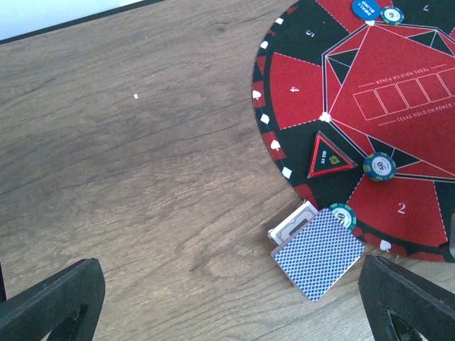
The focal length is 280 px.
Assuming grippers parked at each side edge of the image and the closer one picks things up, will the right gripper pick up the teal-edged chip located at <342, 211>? yes
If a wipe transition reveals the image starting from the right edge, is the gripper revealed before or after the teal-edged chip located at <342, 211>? after
